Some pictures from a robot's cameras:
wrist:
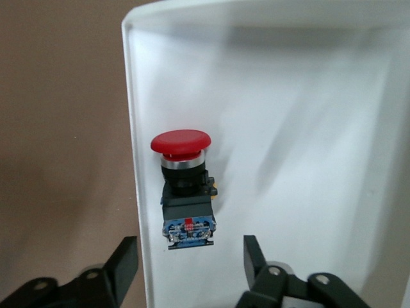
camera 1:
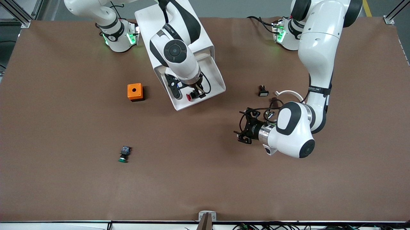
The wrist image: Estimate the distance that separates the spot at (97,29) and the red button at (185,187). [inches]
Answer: 8.2 in
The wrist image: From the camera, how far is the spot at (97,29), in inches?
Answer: 11.1 in
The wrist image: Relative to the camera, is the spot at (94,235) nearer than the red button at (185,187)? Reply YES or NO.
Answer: NO
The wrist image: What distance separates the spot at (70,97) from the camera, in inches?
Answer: 11.8 in
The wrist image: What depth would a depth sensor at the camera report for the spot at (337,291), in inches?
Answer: 3.7 in
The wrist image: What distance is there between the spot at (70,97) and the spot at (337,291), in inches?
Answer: 12.7 in
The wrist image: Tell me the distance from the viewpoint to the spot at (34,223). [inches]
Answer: 13.4 in
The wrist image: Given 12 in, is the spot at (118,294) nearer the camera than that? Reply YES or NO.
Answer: YES
